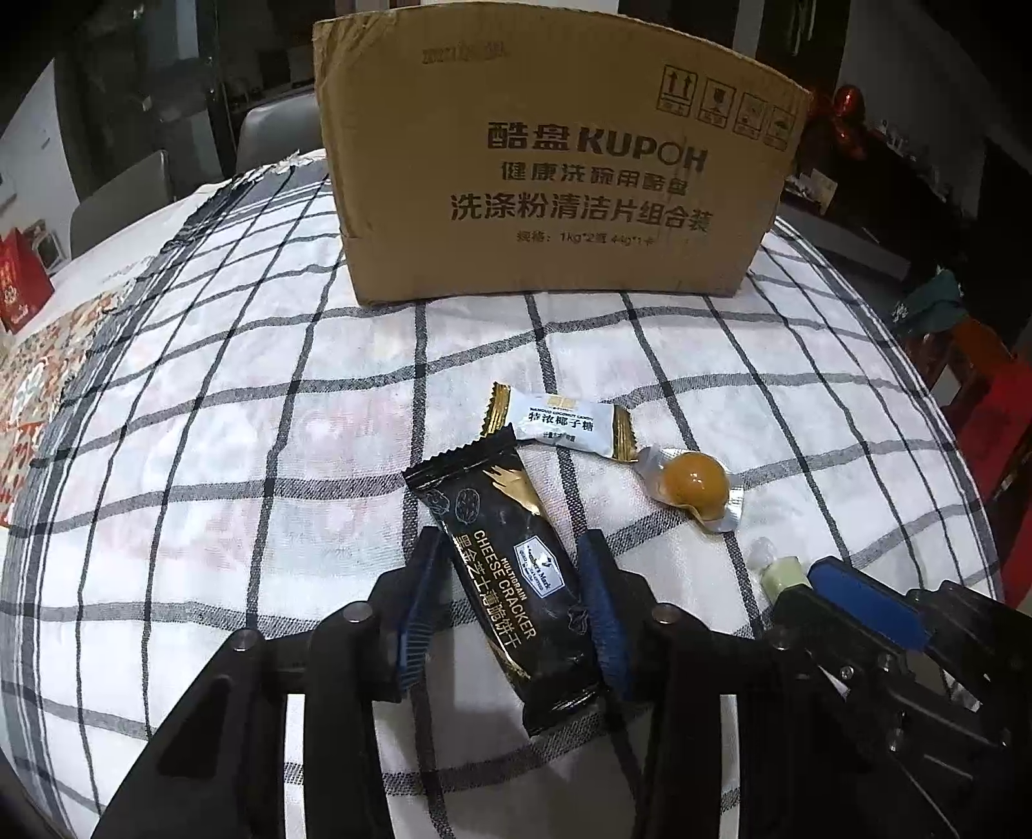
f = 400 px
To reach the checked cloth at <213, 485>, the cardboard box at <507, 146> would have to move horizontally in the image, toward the left.
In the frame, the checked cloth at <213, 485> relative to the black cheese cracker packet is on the left.
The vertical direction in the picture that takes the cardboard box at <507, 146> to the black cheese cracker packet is down.
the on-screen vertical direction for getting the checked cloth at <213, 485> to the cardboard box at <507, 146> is up
